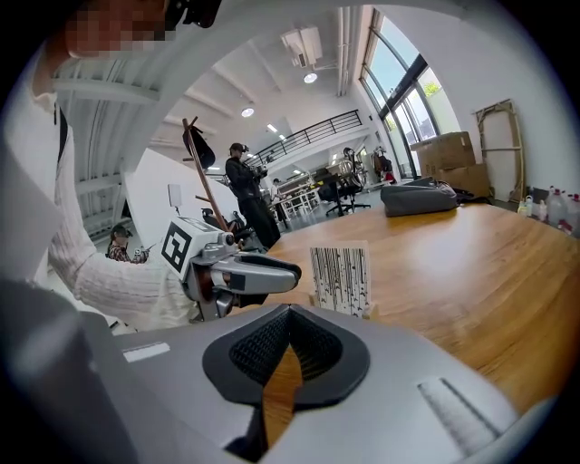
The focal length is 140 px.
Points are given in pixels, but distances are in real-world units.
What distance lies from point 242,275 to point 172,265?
0.323 feet

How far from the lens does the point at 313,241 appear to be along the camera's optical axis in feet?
2.059

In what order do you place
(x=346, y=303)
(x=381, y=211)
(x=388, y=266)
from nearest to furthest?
(x=346, y=303) < (x=388, y=266) < (x=381, y=211)

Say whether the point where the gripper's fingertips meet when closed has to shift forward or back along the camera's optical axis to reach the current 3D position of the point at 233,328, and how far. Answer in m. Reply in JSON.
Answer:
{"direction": "back", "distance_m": 0.041}

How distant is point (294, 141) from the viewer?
5220 millimetres

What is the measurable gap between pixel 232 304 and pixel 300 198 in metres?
5.003

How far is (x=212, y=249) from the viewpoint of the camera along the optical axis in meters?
0.165

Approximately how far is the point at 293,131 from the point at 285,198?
309.7 cm

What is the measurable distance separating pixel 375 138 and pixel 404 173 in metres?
1.954

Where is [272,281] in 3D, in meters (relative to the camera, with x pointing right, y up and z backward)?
(-0.019, -0.050, -0.142)

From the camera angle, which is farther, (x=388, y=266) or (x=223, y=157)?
(x=223, y=157)

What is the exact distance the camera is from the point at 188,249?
138mm

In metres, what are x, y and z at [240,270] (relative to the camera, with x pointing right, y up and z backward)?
(-0.055, -0.040, -0.143)

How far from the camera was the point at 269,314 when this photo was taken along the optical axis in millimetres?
90

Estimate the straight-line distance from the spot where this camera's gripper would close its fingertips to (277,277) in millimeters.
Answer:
38

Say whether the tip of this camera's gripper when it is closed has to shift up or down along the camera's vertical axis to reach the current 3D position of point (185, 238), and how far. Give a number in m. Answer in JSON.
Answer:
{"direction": "up", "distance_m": 0.048}

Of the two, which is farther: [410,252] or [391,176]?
[391,176]

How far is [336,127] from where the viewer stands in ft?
15.981

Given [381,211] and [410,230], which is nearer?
[410,230]

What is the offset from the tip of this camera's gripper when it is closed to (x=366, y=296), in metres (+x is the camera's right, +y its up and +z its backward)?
(0.097, -0.021, -0.035)

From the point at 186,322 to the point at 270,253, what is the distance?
554mm

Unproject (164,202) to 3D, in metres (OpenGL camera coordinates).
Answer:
(-2.602, 0.659, -2.199)

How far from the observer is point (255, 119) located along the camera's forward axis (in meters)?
4.513

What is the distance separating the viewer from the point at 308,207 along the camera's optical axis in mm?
4978

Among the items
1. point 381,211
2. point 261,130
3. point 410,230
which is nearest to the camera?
point 410,230

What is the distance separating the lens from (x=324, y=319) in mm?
77

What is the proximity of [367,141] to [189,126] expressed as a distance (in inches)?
269.73
